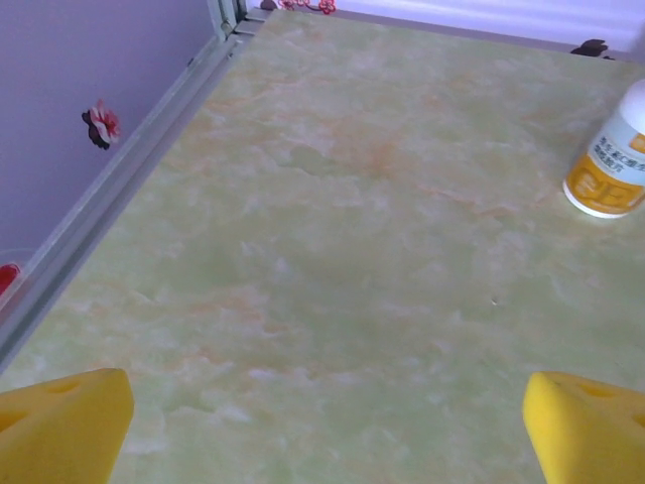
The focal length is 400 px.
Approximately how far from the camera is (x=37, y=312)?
0.273 metres

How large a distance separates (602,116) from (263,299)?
327 mm

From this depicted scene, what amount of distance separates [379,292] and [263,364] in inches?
3.34

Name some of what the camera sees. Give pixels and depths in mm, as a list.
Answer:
- yellow-labelled bottle (610, 166): 253 mm

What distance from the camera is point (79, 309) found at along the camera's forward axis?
0.256m

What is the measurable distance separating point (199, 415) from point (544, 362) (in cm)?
20.0

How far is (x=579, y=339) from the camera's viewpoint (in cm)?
23.6

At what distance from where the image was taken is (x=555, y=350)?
0.232 metres

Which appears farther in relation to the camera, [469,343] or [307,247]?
[307,247]

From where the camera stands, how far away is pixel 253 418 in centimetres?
21.7

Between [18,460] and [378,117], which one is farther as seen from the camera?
[378,117]

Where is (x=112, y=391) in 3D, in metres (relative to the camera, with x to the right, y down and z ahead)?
(-0.047, 0.033, 0.087)

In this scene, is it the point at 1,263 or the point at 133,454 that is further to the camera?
the point at 1,263

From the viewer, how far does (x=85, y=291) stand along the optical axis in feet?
0.861

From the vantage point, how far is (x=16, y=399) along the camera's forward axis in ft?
0.242

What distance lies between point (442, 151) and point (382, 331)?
6.41 inches

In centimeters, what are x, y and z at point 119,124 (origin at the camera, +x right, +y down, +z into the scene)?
(-19.8, -11.4, 38.3)

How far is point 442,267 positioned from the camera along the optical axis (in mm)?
265
